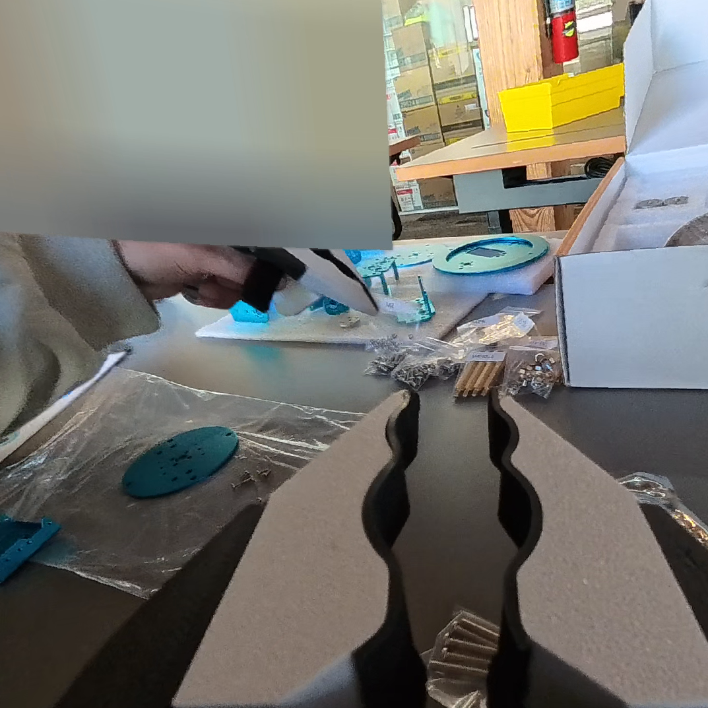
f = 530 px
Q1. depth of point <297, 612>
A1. 72 mm.

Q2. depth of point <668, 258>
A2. 268 mm.

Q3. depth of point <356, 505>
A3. 92 mm.

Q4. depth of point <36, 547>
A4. 343 mm.

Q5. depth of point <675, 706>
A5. 50 mm.

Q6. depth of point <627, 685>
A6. 53 mm.

